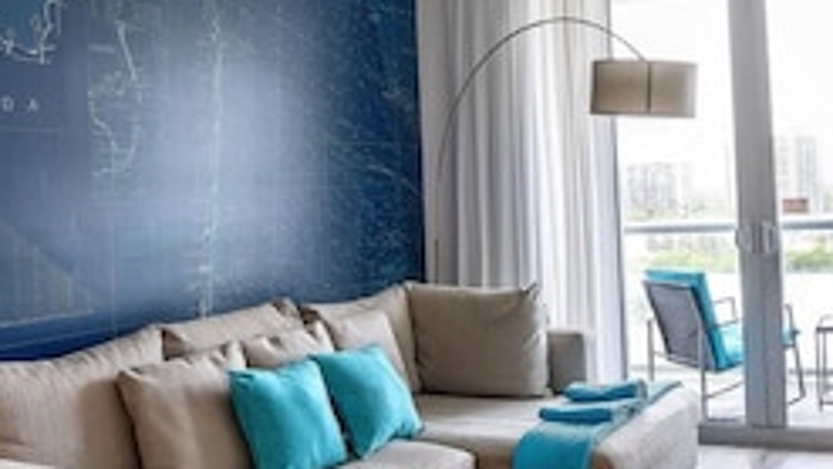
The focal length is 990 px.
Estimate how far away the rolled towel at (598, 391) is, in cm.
382.8
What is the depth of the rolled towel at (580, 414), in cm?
363.1
